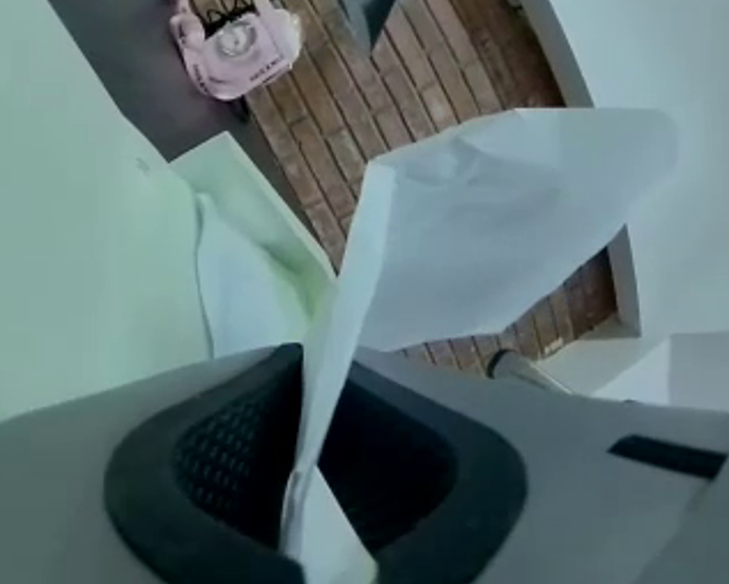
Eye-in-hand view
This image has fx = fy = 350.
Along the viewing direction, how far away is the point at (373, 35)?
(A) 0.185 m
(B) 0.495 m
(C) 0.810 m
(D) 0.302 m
(B) 0.495 m
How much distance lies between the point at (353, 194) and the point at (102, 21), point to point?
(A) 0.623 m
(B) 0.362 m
(A) 0.623 m
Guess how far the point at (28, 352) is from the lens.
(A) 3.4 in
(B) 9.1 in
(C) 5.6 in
(A) 3.4 in
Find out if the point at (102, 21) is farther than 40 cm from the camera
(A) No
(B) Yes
(A) No
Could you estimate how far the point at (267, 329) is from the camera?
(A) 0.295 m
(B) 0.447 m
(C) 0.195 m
(A) 0.295 m
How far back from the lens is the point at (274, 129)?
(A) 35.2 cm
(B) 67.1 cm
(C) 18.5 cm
(B) 67.1 cm
